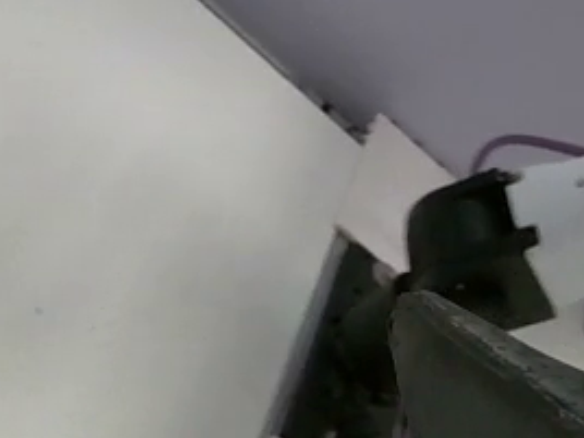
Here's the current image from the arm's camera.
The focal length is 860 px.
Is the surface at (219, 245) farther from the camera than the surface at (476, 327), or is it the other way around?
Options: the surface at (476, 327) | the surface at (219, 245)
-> the surface at (219, 245)
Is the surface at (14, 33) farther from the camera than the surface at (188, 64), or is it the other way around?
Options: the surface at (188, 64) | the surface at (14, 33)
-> the surface at (188, 64)
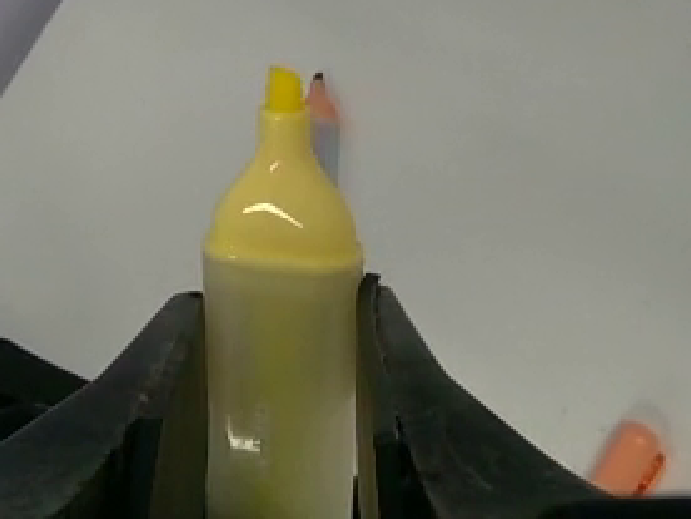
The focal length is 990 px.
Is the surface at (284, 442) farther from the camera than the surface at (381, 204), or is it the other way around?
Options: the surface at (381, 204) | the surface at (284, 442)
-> the surface at (381, 204)
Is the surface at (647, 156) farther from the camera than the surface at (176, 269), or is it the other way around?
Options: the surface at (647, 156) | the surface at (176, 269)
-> the surface at (176, 269)
